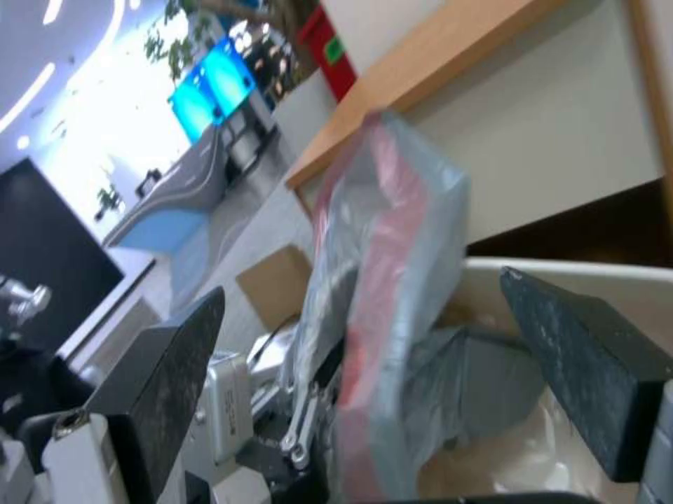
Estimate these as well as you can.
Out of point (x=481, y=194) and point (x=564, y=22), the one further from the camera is point (x=481, y=194).
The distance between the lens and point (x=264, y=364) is 1093 millimeters.
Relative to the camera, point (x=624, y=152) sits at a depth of 295 millimeters.
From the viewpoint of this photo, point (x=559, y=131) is 309 millimeters away.
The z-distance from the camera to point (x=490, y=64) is 302 millimeters.
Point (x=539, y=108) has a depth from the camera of 306 millimeters.
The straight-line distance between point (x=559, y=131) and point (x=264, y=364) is 963 millimeters.
